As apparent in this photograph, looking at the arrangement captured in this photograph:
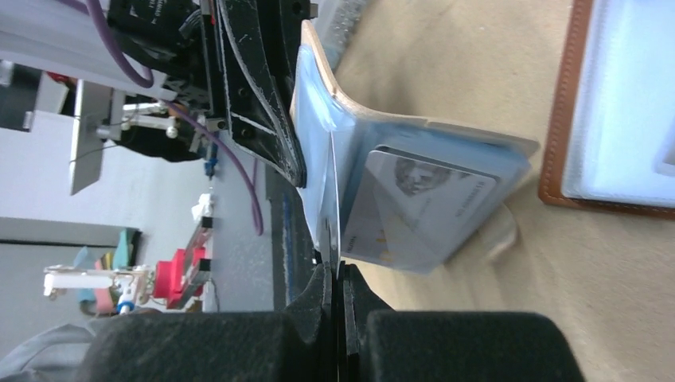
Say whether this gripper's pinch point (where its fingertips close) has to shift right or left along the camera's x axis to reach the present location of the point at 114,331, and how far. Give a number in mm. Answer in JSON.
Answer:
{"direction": "left", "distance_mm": 20}

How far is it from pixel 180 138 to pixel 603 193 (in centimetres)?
197.2

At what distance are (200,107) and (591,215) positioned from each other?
1.222 ft

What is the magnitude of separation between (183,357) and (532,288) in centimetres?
17.5

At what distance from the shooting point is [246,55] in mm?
212

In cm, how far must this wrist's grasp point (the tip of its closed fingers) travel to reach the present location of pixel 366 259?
4.9

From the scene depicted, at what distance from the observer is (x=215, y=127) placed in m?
0.256

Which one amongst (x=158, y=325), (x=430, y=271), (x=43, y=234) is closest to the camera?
(x=158, y=325)

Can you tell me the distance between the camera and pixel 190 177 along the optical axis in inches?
119.59

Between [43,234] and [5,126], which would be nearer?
[5,126]

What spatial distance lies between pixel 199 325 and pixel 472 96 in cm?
21.8

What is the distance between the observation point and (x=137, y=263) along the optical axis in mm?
2614

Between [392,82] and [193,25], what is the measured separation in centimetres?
16.6

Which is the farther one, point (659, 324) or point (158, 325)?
point (659, 324)

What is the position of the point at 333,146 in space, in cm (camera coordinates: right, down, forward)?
(-0.4, -2.1, 14.8)

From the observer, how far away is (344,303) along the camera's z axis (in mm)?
94

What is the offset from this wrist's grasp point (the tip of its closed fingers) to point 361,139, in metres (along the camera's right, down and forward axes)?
(0.010, -0.058, -0.009)

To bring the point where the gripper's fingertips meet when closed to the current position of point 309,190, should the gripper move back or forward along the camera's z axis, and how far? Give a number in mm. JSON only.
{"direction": "forward", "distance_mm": 60}

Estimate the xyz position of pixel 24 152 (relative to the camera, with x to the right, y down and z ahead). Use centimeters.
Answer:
(-235.6, -31.5, 252.0)

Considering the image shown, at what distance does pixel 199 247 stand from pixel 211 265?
0.497 ft

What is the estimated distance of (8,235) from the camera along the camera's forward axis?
2.360 meters

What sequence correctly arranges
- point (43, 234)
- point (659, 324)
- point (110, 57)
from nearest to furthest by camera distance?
point (659, 324), point (110, 57), point (43, 234)

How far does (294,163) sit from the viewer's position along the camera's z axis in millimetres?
209

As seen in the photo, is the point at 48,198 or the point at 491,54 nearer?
the point at 491,54

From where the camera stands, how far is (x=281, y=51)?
224 mm

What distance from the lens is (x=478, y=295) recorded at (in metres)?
0.192

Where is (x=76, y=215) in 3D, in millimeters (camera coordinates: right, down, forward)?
(-1995, 151, 2548)
